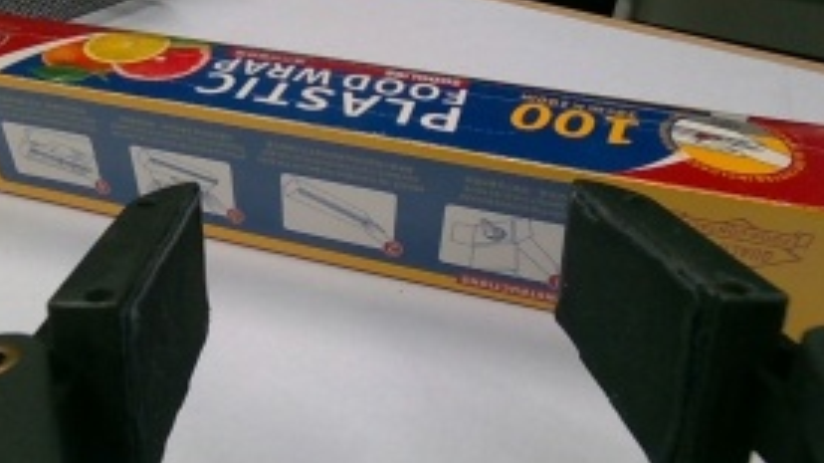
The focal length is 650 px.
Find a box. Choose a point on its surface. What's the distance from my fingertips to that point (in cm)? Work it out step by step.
Where the fingertips would meet: pixel (381, 219), depth ≈ 11.2 cm
Box: pixel (356, 144), depth ≈ 19.3 cm
Forward = object depth - fingertip depth = 19.3 - 11.2 = 8.1 cm
Right of the fingertips ≈ -0.1 cm
Down from the fingertips ≈ -1.7 cm
Distance = √(forward² + right² + down²) = √(8.1² + (-0.1)² + (-1.7)²) = 8.3 cm
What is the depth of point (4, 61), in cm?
23.0
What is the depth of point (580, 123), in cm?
19.4
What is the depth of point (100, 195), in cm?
23.8
